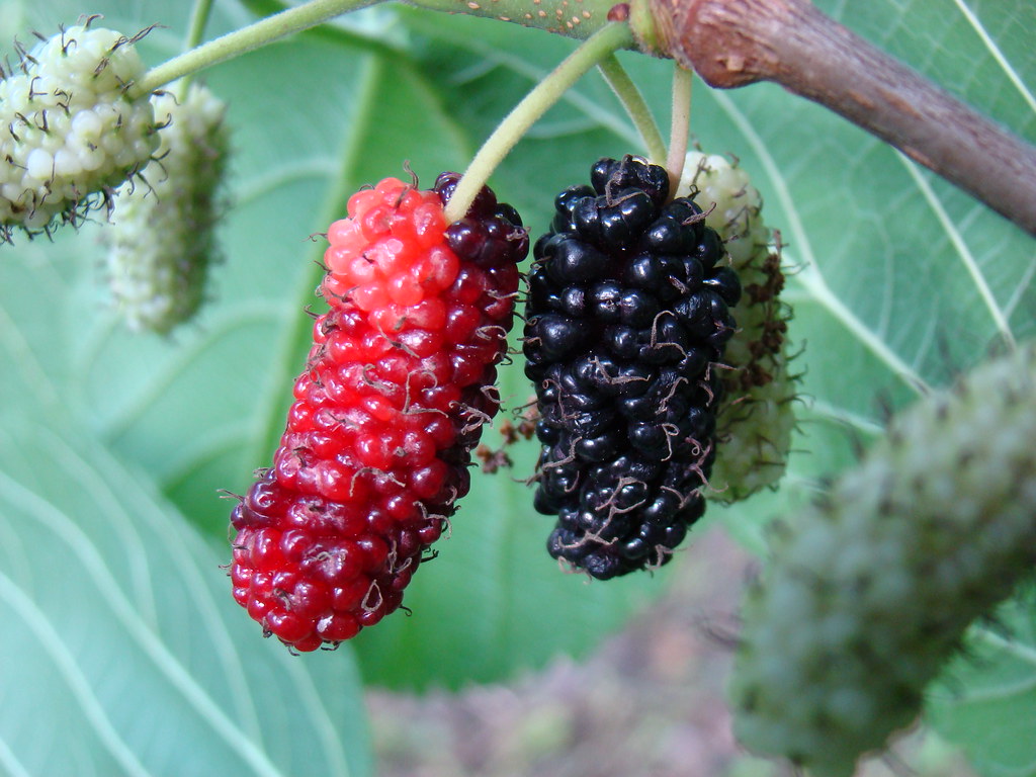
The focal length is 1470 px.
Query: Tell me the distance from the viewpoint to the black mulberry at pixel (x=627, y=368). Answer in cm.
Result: 8.7 centimeters
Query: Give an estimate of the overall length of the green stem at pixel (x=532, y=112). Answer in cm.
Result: 1.5 centimeters
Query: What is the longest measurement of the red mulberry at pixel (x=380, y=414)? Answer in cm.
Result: 2.9 centimeters
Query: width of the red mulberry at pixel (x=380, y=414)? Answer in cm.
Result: 1.1 centimeters
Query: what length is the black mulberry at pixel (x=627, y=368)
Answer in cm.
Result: 2.5 centimeters
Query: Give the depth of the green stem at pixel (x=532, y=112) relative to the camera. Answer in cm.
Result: 8.6 centimeters
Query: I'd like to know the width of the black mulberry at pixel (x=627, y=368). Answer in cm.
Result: 1.1 centimeters
